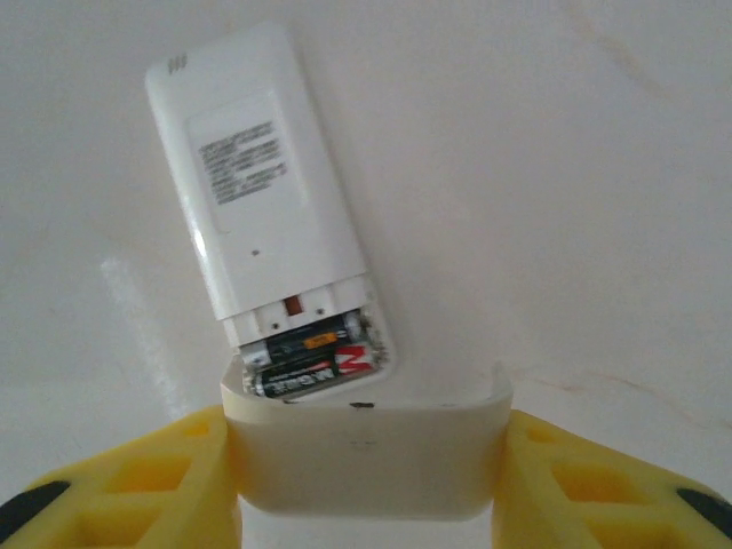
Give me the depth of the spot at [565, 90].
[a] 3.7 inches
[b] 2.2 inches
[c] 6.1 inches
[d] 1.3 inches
c
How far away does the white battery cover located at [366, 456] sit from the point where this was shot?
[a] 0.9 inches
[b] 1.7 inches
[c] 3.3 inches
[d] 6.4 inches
c
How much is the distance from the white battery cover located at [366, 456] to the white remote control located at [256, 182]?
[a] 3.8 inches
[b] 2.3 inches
a
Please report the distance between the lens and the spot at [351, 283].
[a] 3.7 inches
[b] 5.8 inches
b
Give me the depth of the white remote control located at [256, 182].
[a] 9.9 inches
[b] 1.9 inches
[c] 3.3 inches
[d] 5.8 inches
d
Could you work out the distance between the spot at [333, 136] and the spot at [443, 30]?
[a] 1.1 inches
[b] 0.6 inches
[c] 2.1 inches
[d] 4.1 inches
c
